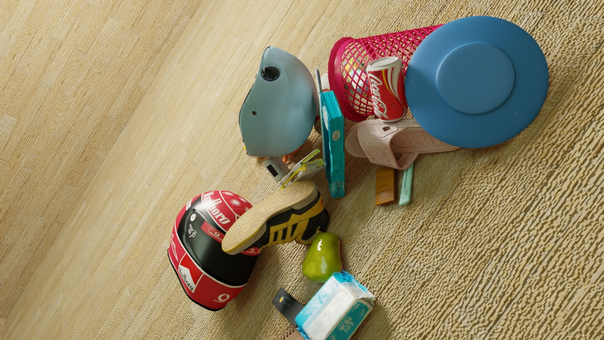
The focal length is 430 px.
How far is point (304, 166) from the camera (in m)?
0.959
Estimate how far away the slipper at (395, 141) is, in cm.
81.1
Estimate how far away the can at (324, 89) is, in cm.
107.9
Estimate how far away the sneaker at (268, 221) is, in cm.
94.1
